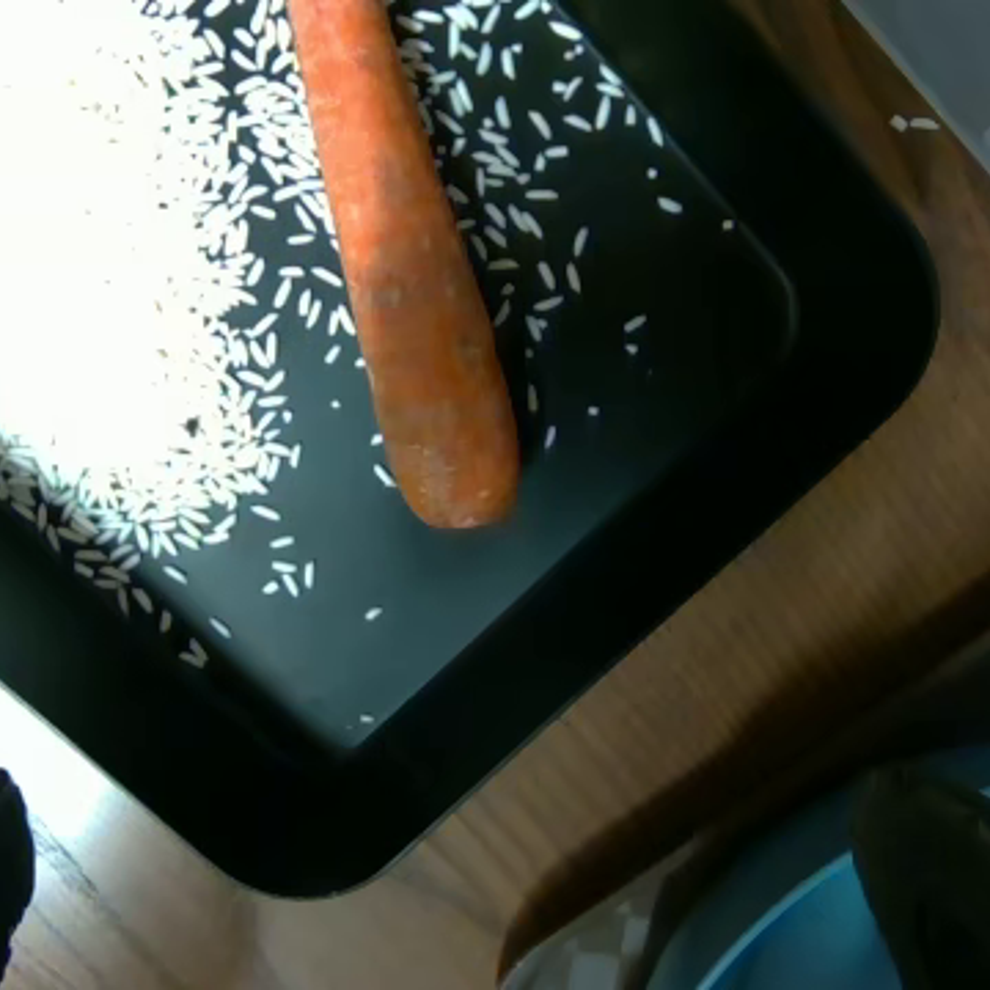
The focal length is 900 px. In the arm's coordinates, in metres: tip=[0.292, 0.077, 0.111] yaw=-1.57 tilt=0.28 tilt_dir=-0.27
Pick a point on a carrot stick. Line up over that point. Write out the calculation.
Carrot stick: pixel (444, 413)
Spot straight below the gripper: (394, 545)
Offset right in the picture ≈ 0.010 m
Offset up in the picture ≈ 0.033 m
Picture right, in the arm's axes = (cos(yaw), sin(yaw)) = (cos(-1.57), sin(-1.57)) = (0.001, -1.000)
Picture up, in the arm's axes = (-sin(yaw), cos(yaw)) = (1.000, 0.001)
Move = offset right × picture right + offset up × picture up = 0.010 × (0.001, -1.000) + 0.033 × (1.000, 0.001) = (0.033, -0.010) m
New position = tip + move = (0.292, 0.077) + (0.033, -0.010) = (0.325, 0.067) m
Distance to move = √(0.033² + (-0.010)²) = 0.034 m
Already lined up (within 0.02 m)? 0.034 ≥ 0.02, so no
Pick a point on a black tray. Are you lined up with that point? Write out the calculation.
Black tray: pixel (298, 801)
Spot straight below the gripper: (394, 545)
Offset right in the picture ≈ -0.023 m
Offset up in the picture ≈ -0.063 m
Picture right, in the arm's axes = (cos(yaw), sin(yaw)) = (cos(-1.57), sin(-1.57)) = (0.001, -1.000)
Picture up, in the arm's axes = (-sin(yaw), cos(yaw)) = (1.000, 0.001)
Move = offset right × picture right + offset up × picture up = -0.023 × (0.001, -1.000) + (-0.063) × (1.000, 0.001) = (-0.063, 0.023) m
New position = tip + move = (0.292, 0.077) + (-0.063, 0.023) = (0.229, 0.100) m
Distance to move = √((-0.063)² + 0.023²) = 0.067 m
Lined up (within 0.02 m)? 0.067 ≥ 0.02, so no
